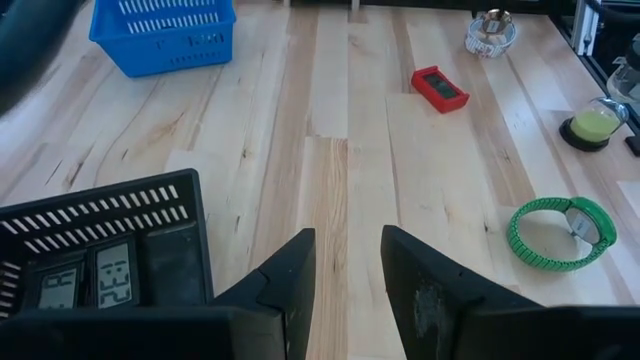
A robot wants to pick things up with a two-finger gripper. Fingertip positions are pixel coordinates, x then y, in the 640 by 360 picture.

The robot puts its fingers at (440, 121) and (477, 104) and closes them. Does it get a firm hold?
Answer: No

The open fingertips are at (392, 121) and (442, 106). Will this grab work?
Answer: No

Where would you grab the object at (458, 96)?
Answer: [[410, 101], [459, 80]]

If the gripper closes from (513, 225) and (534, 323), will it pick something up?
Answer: No

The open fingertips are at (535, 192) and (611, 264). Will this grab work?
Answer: Yes

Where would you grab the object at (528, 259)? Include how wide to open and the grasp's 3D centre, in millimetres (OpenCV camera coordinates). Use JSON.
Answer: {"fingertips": [[508, 199], [596, 279]], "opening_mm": 83, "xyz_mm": [186, 44, 262]}

